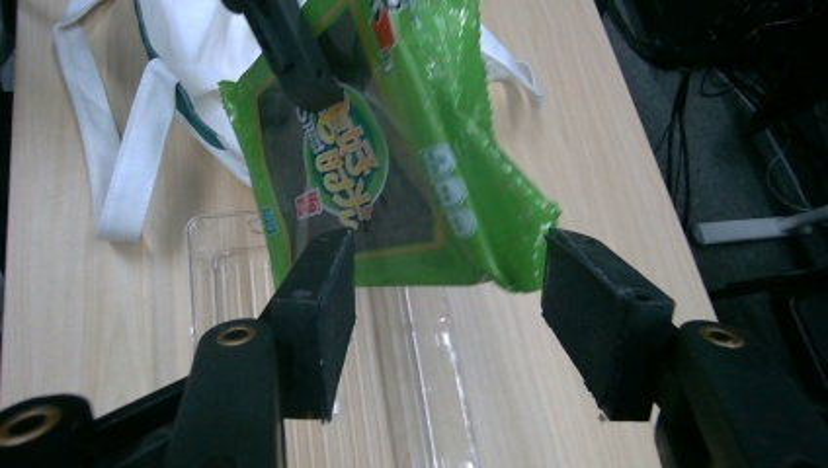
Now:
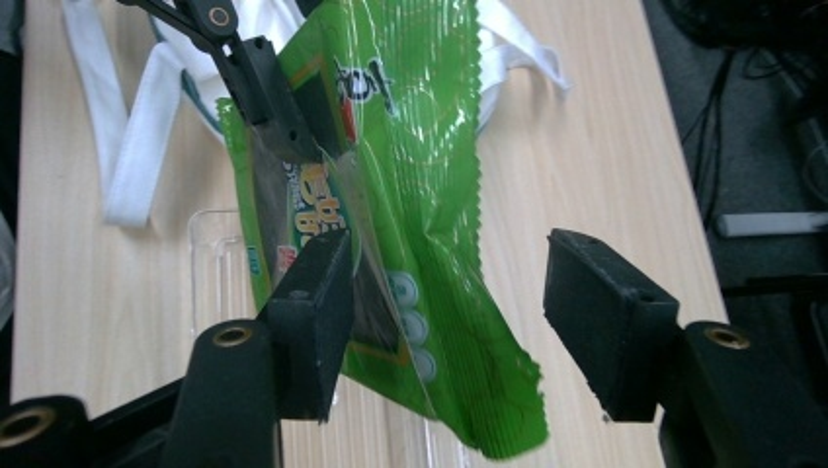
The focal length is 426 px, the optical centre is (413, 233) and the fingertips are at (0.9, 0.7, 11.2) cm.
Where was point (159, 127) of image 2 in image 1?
[153, 140]
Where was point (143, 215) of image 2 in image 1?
[137, 228]
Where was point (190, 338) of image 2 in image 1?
[189, 345]
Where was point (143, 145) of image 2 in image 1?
[137, 157]
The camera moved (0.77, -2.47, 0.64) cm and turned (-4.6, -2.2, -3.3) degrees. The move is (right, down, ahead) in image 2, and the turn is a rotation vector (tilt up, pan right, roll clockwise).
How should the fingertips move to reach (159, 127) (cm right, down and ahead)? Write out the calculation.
In image 1: (153, 140)
Lens distortion: small
Corrected for the turn = (153, 140) rotated by (4.6, 2.2, 3.3) degrees = (176, 91)
Disparity in y = 91 − 127 = -36 px
Pixels from centre = 91 − 233 = -142 px
Depth = (focal length × move down − pixels from centre × move ahead) / disparity = (426 × (-2.47) − (-142) × 0.64) / (-36) = (-1052.22 − (-90.88)) / (-36) = -961.34 / (-36) = 26.7 cm
Right of the camera ≈ -16.1 cm
Down from the camera ≈ -6.7 cm
Offset = (right, down, depth) − fingertips = (-16.1, -6.7, 26.7) − (0.9, 0.7, 11.2) = (-17.0, -7.4, 15.5) cm
Would the fingertips close on that exact spot? no
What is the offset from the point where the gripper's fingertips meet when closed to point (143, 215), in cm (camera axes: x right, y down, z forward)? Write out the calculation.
In image 1: (137, 228)
Lens distortion: small
Corrected for the turn = (137, 228) rotated by (4.6, 2.2, 3.3) degrees = (160, 179)
Disparity in y = 179 − 215 = -36 px
Pixels from centre = 179 − 233 = -54 px
Depth = (focal length × move down − pixels from centre × move ahead) / disparity = (426 × (-2.47) − (-54) × 0.64) / (-36) = (-1052.22 − (-34.56)) / (-36) = -1017.66 / (-36) = 28.3 cm
Right of the camera ≈ -18.1 cm
Down from the camera ≈ -1.2 cm
Offset = (right, down, depth) − fingertips = (-18.1, -1.2, 28.3) − (0.9, 0.7, 11.2) = (-19.0, -1.9, 17.1) cm
Would the fingertips close on that exact spot? no
